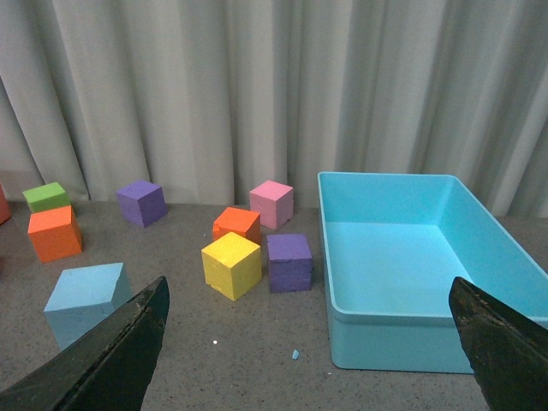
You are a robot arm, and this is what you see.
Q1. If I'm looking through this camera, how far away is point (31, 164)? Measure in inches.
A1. 27.1 inches

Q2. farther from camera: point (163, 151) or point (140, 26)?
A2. Point (163, 151)

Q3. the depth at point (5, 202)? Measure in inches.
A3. 26.0 inches

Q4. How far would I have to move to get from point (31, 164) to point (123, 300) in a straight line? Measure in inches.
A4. 19.6 inches

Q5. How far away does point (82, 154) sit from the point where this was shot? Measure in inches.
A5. 27.1 inches

